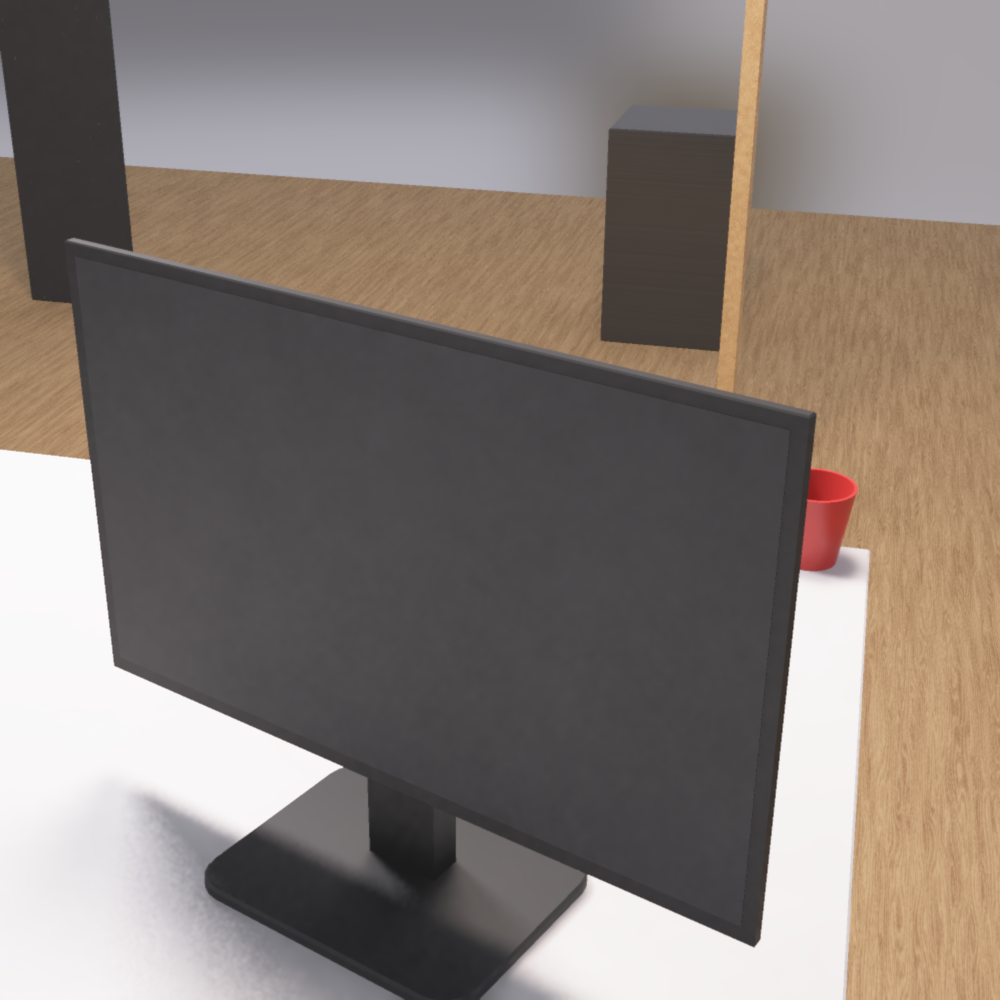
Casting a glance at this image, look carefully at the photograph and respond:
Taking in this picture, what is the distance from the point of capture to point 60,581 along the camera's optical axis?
4.573 ft

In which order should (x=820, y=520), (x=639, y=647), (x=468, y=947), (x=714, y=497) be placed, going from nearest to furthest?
(x=714, y=497)
(x=639, y=647)
(x=468, y=947)
(x=820, y=520)

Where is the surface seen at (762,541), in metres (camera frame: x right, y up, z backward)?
(0.130, -0.021, -0.746)

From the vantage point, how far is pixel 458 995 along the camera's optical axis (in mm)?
904

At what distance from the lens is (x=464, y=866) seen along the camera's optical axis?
101.3cm

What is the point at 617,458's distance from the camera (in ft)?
2.558

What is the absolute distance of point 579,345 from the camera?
424.9cm

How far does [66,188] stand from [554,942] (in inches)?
151.95

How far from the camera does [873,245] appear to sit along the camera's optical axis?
5.232 metres

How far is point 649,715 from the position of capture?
0.828 m

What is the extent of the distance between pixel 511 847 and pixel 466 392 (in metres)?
0.365

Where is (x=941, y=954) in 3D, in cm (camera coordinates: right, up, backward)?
(59.4, -61.2, -202.2)

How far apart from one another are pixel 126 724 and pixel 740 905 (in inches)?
21.68

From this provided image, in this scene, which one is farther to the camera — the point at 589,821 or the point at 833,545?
the point at 833,545

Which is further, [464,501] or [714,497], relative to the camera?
[464,501]

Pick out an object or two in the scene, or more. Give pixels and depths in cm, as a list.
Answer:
- monitor [447,609]: 88.9 cm

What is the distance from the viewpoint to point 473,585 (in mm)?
870

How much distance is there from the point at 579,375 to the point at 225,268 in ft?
14.069
